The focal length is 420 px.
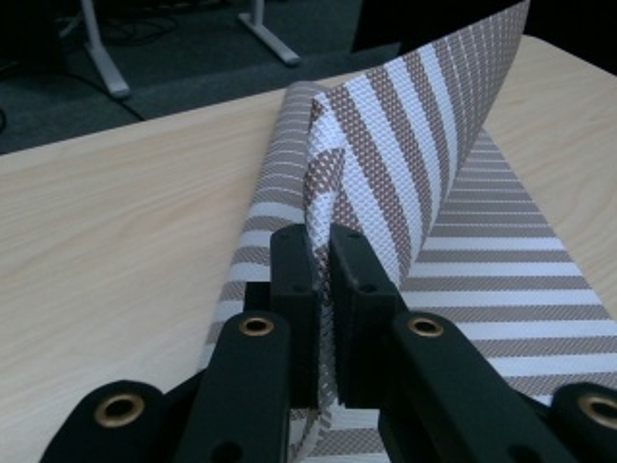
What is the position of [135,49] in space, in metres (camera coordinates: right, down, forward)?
(-0.765, -0.807, 1.793)

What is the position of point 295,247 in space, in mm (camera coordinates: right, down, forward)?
(-3, 4, 96)

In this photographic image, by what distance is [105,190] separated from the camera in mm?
288

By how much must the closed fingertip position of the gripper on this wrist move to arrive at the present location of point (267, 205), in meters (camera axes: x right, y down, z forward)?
(-0.030, -0.025, 0.170)

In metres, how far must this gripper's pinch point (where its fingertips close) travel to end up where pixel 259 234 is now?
0.156

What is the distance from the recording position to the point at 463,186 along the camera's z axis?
351mm

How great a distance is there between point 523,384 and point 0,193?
0.351 metres

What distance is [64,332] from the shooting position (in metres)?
0.216

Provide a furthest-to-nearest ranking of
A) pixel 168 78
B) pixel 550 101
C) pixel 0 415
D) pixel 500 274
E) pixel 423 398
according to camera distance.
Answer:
1. pixel 168 78
2. pixel 550 101
3. pixel 500 274
4. pixel 0 415
5. pixel 423 398

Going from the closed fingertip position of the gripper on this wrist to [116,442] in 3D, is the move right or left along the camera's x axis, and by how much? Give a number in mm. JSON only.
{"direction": "left", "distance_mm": 25}

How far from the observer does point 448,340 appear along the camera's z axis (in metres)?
0.070

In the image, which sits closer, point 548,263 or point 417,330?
point 417,330

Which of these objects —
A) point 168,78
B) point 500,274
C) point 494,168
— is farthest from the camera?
point 168,78

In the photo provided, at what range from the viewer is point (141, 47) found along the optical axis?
180.8cm

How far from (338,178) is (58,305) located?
0.634 ft

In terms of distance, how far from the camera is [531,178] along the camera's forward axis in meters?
0.371

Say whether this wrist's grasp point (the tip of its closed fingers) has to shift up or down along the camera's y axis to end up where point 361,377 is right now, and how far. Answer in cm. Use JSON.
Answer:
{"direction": "down", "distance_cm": 2.1}

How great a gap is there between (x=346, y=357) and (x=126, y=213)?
238 mm

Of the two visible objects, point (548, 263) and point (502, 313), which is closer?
point (502, 313)

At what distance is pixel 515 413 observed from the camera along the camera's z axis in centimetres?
5.5

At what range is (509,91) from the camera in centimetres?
47.4

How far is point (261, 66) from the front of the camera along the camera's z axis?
5.965ft

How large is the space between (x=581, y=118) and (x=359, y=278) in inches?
18.74

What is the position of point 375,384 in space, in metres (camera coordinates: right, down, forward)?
(0.013, 0.030, 0.084)

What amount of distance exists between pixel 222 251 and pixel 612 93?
1.627 feet

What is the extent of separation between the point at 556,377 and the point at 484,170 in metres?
0.182
